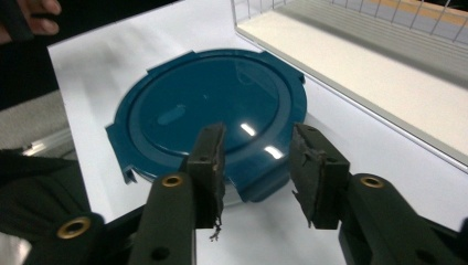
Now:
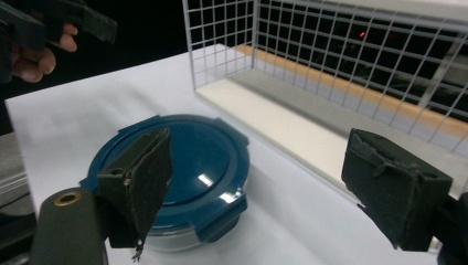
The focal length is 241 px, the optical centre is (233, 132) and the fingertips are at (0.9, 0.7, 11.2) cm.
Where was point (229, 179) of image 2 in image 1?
[279, 126]
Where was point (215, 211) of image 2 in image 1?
[261, 167]
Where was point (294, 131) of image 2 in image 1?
[360, 69]
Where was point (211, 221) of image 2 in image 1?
[254, 180]
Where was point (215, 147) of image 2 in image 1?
[262, 89]
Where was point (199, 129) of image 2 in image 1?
[241, 67]
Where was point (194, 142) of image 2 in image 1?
[235, 81]
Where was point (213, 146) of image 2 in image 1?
[259, 88]
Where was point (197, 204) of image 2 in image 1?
[238, 157]
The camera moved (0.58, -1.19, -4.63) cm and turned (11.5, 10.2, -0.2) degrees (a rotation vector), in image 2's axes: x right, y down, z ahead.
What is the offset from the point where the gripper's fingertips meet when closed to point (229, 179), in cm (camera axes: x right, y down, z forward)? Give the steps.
In image 1: (279, 126)
Lens distortion: small
With the camera's turn undone = (279, 126) rotated by (-11.5, -10.2, 0.2) degrees = (236, 175)
Parallax in x = 236 − 229 = 7 px, too small to triangulate
Estimated depth ≈ 20.5 cm
Right of the camera = (x − centre x) × depth / focal length = (229 − 233) × 20.5 / 241 = -0.3 cm
Down from the camera = (y − centre y) × depth / focal length = (179 − 132) × 20.5 / 241 = 4.0 cm
From the fingertips = (right, down, depth) − fingertips = (-0.3, 4.0, 20.5) − (0.9, 0.7, 11.2) = (-1.2, 3.3, 9.3) cm
Between the fingers? no
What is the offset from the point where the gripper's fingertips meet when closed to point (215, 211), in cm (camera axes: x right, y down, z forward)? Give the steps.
In image 1: (261, 167)
Lens distortion: small
With the camera's turn undone = (261, 167) rotated by (-11.5, -10.2, 0.2) degrees = (218, 218)
Parallax in y = 218 − 211 = 7 px, too small to triangulate
Estimated depth ≈ 18.0 cm
Right of the camera = (x − centre x) × depth / focal length = (215 − 233) × 18.0 / 241 = -1.3 cm
Down from the camera = (y − centre y) × depth / focal length = (211 − 132) × 18.0 / 241 = 5.9 cm
From the fingertips = (right, down, depth) − fingertips = (-1.3, 5.9, 18.0) − (0.9, 0.7, 11.2) = (-2.2, 5.2, 6.8) cm
Between the fingers? no
